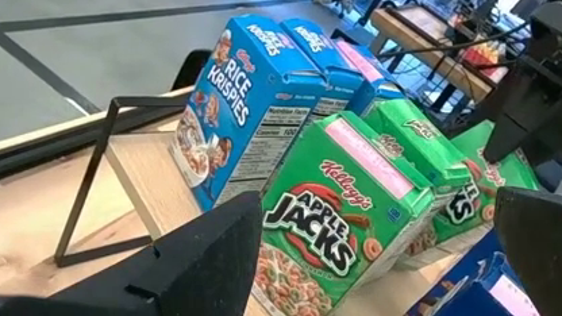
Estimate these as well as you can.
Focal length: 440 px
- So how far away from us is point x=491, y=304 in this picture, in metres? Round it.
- 0.19 meters
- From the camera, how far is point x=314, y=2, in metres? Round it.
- 4.26 meters
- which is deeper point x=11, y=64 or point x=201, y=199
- Point x=11, y=64
